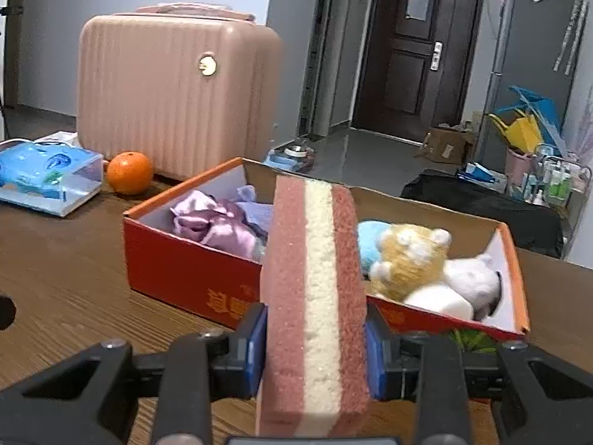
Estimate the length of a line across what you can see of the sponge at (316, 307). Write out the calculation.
Physical size: about 2.8 cm
Edge pixels: (267, 306), (365, 308)
Size in pixels = sqrt((365 - 267)^2 + (308 - 306)^2) = 98 px
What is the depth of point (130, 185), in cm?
55.0
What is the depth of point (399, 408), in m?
0.292
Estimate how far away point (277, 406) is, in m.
0.103
